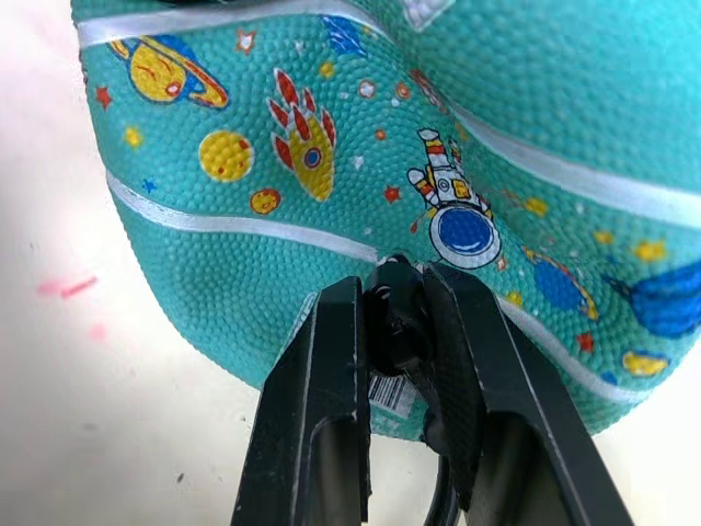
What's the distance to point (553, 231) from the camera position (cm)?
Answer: 7.5 centimeters
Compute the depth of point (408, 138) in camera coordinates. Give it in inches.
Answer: 4.2 inches
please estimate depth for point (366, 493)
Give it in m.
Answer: 0.067 meters
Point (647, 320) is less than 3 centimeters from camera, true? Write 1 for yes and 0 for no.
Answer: 0
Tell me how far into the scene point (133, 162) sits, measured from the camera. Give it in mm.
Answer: 93 millimeters
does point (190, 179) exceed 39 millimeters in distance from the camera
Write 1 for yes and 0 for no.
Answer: 1
